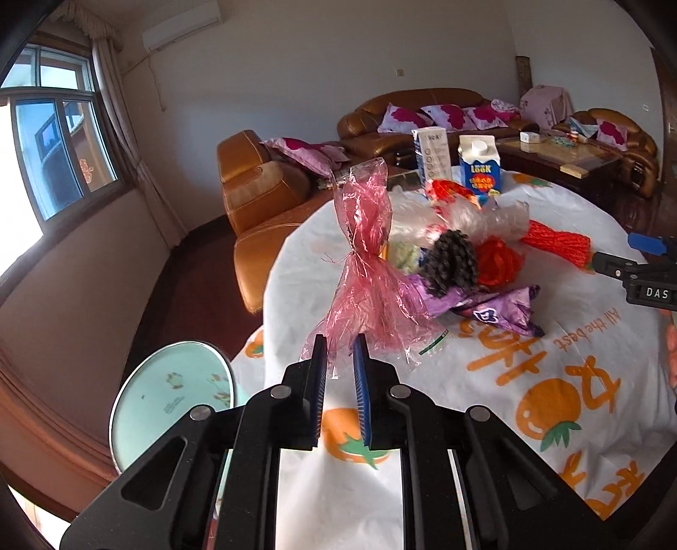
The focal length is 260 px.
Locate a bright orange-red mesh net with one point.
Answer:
(559,246)

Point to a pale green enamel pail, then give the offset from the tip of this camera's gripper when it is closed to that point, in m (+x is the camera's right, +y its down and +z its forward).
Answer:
[169,398], offset (-0.269, 0.157, 0.190)

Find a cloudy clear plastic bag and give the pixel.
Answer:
(487, 220)

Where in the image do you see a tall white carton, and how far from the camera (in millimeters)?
(432, 155), 403 millimeters

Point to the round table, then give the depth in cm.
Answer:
(431,493), 3.9 cm

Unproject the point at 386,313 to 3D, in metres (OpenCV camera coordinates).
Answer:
(0.025, 0.018, 0.135)

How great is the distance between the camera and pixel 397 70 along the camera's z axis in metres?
2.290

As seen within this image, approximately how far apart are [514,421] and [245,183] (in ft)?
4.382

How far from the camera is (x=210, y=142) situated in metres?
2.129

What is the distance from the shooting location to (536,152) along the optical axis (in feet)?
3.624

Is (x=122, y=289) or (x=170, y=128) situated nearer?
(x=122, y=289)

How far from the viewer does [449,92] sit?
2314 mm

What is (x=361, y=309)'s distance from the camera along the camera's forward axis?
0.436 ft

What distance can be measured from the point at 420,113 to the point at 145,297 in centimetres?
305.0

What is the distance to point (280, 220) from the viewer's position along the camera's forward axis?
113.3 centimetres

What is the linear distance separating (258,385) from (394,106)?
2659 millimetres

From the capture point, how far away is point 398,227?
0.832ft

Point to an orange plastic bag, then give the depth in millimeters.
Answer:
(499, 262), 209 millimeters

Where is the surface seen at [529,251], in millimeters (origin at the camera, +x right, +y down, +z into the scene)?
(248, -35, 273)

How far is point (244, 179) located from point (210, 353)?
45.15 inches

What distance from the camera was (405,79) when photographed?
237.6 centimetres

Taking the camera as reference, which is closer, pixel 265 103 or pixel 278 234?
pixel 278 234

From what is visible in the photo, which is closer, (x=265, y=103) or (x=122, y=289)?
(x=122, y=289)
